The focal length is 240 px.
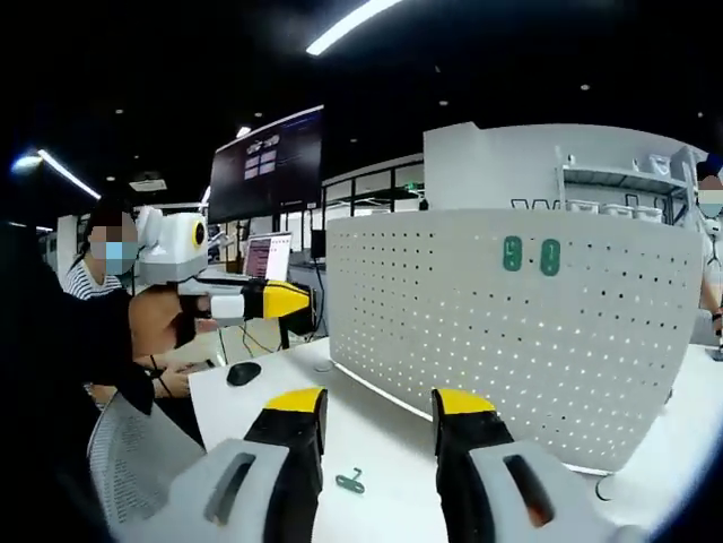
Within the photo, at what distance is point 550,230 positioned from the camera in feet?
0.74

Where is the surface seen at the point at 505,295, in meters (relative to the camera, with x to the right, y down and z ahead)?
(0.171, 0.024, 0.281)

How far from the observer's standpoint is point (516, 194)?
2239 millimetres

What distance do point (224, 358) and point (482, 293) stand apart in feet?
8.22

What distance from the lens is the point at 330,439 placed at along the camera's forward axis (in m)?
0.34

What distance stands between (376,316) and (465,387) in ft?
0.71

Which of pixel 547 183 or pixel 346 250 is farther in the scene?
pixel 547 183

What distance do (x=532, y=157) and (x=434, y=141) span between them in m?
1.32

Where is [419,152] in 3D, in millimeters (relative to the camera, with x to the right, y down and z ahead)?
(712, -2015, 3427)

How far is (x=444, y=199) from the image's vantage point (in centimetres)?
281.7

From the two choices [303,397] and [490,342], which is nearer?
[303,397]

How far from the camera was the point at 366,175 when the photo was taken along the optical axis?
4.46 metres

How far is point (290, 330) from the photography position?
268.2 cm

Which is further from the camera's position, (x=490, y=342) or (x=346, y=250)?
(x=346, y=250)

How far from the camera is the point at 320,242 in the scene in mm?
2873

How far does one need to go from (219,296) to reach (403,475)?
1.104 feet

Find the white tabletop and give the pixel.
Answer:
[373,441]

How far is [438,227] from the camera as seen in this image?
0.34m
